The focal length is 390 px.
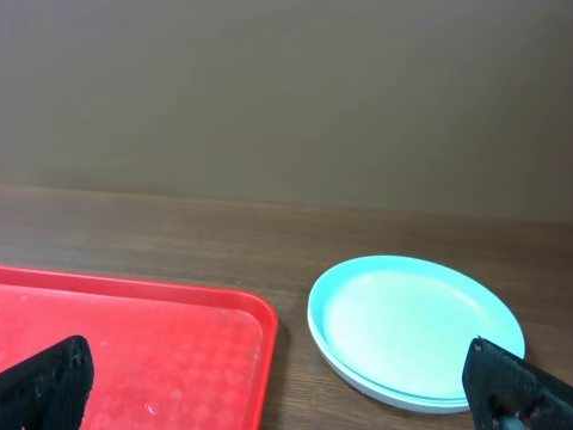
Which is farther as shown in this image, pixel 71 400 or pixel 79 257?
pixel 79 257

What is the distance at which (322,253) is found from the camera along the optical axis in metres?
0.50

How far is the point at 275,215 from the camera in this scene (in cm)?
59.8

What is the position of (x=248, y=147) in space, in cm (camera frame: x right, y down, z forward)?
(-5.9, -10.6, 60.9)

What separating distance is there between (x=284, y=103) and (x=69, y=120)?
0.36 m

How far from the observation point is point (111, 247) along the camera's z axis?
0.50 meters

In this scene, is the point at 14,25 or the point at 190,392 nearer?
the point at 190,392

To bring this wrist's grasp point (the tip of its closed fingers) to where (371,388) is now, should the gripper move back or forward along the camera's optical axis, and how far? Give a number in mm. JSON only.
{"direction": "forward", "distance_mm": 194}

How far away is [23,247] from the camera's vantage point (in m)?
0.49

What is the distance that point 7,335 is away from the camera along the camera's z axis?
346 mm

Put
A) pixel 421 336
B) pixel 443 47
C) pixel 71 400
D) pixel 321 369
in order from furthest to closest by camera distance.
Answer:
pixel 443 47, pixel 421 336, pixel 321 369, pixel 71 400

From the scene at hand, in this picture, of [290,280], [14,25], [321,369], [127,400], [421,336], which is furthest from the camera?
[14,25]

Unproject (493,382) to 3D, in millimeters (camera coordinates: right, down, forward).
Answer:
(44, 36, 84)

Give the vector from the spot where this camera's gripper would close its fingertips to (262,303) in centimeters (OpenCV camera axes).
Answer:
(-2.2, 5.2, 28.2)

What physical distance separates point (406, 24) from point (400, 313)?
373mm

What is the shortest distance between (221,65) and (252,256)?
0.28 metres

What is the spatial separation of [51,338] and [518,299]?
0.47m

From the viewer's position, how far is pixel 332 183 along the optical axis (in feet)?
2.03

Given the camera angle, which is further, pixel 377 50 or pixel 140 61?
pixel 140 61

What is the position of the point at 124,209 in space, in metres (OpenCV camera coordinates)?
(-0.254, -0.009, 0.601)

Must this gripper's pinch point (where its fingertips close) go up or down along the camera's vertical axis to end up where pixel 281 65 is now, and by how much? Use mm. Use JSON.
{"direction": "up", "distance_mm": 248}

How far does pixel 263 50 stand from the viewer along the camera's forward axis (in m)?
0.55

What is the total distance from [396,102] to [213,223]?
0.32 m

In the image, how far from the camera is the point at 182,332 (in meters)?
0.36

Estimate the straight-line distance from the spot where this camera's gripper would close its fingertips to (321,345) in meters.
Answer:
0.24

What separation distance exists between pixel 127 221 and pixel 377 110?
1.316ft

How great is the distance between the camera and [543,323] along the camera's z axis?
0.39 m
